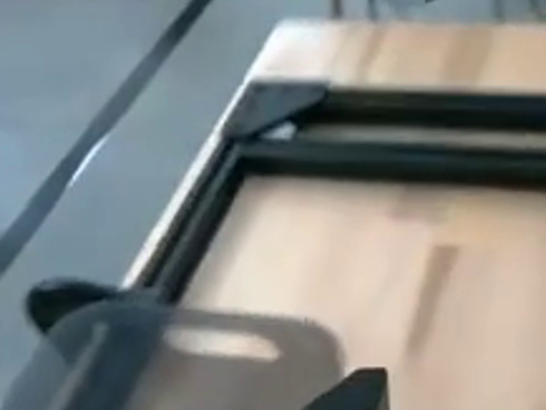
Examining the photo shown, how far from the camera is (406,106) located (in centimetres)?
54.3

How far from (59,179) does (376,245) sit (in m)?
1.714

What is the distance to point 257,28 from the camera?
2.391m

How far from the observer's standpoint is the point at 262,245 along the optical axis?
512 mm

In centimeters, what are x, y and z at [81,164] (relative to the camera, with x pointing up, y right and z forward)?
(9.3, -44.6, 213.4)

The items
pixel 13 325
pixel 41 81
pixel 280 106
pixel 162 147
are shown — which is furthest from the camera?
pixel 41 81

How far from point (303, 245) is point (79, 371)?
153mm

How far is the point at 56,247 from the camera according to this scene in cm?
192.6

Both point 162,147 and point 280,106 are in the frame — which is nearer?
point 280,106

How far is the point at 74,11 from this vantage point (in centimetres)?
270.9

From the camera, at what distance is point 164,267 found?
1.636ft

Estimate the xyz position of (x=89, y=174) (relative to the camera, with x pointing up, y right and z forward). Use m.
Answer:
(0.068, -0.420, 2.091)

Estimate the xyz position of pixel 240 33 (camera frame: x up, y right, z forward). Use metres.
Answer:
(0.475, -0.077, 2.390)

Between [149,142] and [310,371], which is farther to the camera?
[149,142]

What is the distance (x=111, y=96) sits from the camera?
231.8cm

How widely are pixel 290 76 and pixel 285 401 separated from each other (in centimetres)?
30.8

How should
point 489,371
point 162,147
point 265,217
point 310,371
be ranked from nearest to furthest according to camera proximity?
point 310,371, point 489,371, point 265,217, point 162,147

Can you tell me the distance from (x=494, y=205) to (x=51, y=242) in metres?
1.587

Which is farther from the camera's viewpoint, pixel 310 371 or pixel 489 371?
pixel 489 371

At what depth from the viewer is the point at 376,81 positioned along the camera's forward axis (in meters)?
0.599

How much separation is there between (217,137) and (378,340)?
0.210m

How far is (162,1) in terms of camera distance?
8.648ft

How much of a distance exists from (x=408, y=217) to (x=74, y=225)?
1563 mm
